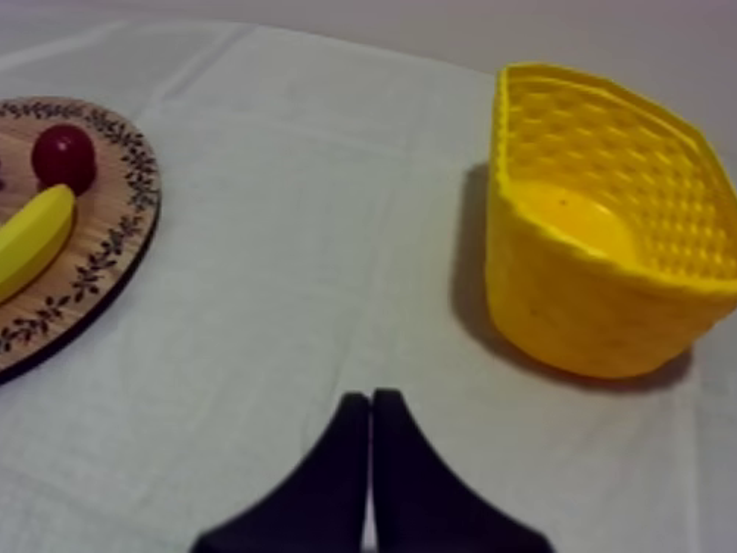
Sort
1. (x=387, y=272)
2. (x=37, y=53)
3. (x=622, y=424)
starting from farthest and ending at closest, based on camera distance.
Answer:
(x=37, y=53)
(x=387, y=272)
(x=622, y=424)

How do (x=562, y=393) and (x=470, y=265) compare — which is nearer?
(x=562, y=393)

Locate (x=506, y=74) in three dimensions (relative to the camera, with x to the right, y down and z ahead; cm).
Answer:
(9.5, -14.0, 37.1)

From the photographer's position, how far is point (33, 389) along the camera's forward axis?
26.5 cm

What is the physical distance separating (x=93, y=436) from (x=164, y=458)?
0.040m

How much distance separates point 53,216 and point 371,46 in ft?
1.334

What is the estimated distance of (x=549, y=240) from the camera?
0.263m

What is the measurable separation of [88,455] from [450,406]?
0.630 ft

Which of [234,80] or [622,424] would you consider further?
[234,80]

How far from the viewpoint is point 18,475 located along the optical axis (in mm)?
230

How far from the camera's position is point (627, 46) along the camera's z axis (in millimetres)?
544

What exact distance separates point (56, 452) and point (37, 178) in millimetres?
204

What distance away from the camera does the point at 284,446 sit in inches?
10.75

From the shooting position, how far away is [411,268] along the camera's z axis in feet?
1.225

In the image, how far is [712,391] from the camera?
33.6 cm

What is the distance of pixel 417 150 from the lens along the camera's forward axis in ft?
1.542

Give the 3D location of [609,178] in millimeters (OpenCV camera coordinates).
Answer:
(196, -80, 433)

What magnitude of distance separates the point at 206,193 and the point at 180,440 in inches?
7.49

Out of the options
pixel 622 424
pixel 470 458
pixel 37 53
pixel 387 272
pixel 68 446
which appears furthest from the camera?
pixel 37 53

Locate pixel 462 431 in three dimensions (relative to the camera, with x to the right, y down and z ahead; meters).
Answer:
(0.050, 0.083, 0.294)

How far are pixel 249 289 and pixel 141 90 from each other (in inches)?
10.30

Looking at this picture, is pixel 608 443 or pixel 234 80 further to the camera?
pixel 234 80

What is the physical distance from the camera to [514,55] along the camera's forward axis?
57.8 cm
